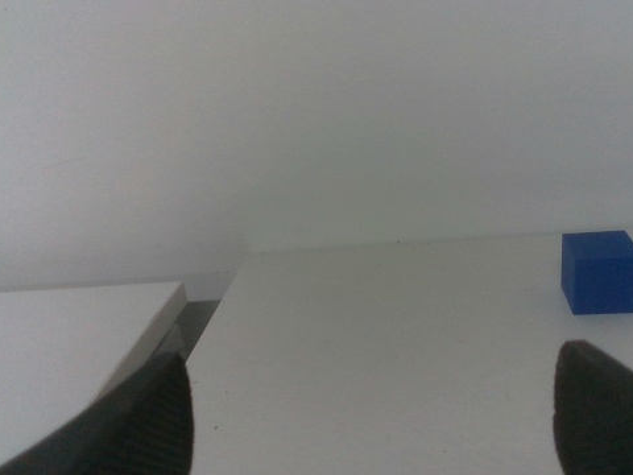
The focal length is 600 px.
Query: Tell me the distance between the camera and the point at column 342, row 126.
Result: 602 mm.
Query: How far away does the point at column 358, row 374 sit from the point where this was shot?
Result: 446 mm.
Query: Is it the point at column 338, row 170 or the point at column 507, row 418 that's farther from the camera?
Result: The point at column 338, row 170.
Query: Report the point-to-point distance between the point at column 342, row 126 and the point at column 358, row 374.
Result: 266 mm.
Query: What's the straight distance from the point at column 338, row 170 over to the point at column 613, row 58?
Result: 283 mm.
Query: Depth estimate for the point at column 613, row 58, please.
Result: 539 mm.
